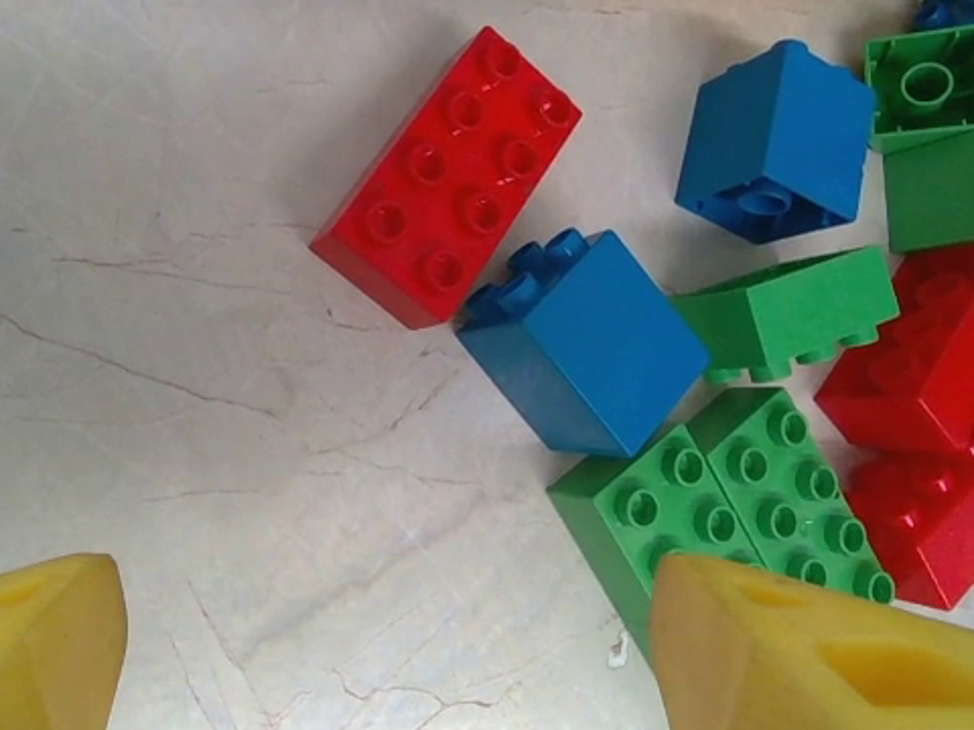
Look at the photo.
Passing an item from the spot of the small blue brick at (774,159) to the spot of the red lego at (414,236), which image direction does it move: right or left?
=> Left
If the image were rotated 90 degrees counterclockwise, would the red lego at (414,236) be below or above the small blue brick at (774,159)?
=> Below
